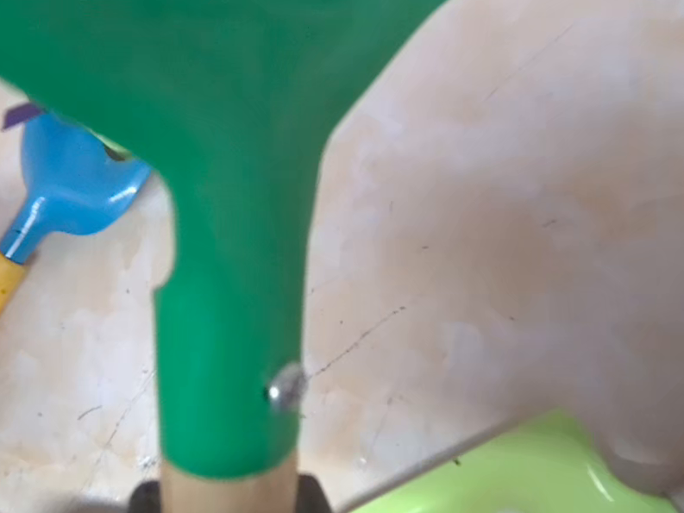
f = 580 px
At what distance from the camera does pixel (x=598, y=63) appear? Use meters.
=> 0.207 meters
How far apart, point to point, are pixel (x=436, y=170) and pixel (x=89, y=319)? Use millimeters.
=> 141 millimeters
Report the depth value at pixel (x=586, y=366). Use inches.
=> 7.7 inches
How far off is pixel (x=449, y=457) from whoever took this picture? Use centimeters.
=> 19.7 centimeters
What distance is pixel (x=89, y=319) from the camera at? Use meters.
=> 0.218 meters
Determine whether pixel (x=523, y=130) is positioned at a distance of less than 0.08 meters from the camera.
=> no
